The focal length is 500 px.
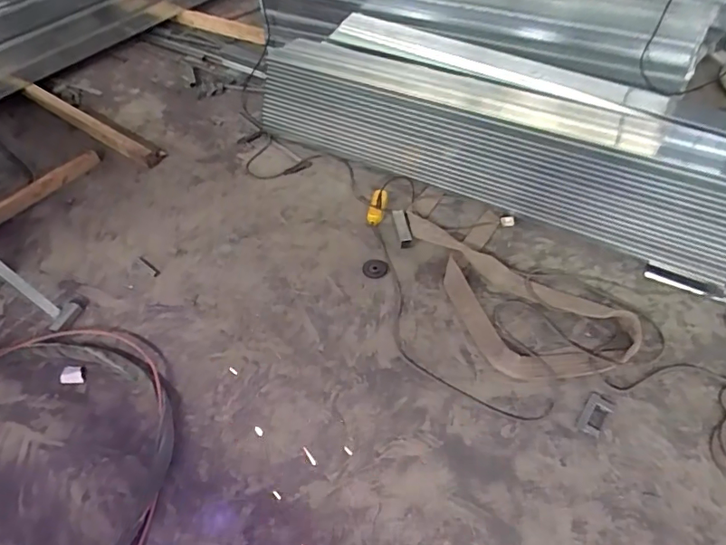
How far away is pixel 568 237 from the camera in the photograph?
164.5cm

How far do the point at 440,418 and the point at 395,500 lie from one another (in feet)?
0.786

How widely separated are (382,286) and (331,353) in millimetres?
270

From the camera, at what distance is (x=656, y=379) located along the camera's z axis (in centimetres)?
133.4

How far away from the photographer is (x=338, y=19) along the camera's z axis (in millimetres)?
1925

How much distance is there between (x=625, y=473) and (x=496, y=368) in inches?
15.13

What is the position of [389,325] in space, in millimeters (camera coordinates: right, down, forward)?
(80, 159, 1512)

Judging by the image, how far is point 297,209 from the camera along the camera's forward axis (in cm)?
188.3

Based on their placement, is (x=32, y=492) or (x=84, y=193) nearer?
(x=32, y=492)

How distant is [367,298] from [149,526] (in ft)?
2.701

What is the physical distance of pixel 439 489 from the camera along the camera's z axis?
47.31 inches

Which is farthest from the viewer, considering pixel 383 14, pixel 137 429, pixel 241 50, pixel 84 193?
pixel 241 50

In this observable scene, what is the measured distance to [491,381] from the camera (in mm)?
1373

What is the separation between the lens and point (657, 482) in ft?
3.907

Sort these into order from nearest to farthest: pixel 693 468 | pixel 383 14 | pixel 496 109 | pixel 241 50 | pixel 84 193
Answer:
pixel 693 468 → pixel 496 109 → pixel 383 14 → pixel 84 193 → pixel 241 50

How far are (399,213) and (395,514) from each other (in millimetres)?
952

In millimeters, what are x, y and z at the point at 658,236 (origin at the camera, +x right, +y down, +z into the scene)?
(875, -106, 1494)

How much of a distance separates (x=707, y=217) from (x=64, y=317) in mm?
1887

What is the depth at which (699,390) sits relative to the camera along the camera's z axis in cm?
131.3

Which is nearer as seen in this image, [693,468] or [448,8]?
[693,468]

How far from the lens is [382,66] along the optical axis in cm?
179.1

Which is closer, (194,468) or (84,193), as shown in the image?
(194,468)

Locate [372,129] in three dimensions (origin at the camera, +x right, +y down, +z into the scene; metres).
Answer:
(0.037, -0.552, 1.941)
